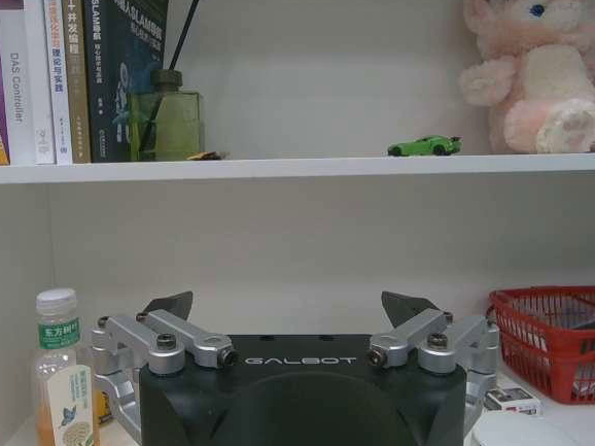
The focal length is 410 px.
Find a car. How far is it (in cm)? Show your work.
Position in the image: (425, 145)
Endpoints: (390, 145), (461, 145)
Size in the image = 461 - 390 = 71 px
Actual size ≈ 7.9 cm
Depth = focal length * actual size / size in the image = 410 * 7.9 / 71 = 45.6 cm
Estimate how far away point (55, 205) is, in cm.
64.2
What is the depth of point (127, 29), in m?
0.503
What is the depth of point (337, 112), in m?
0.656
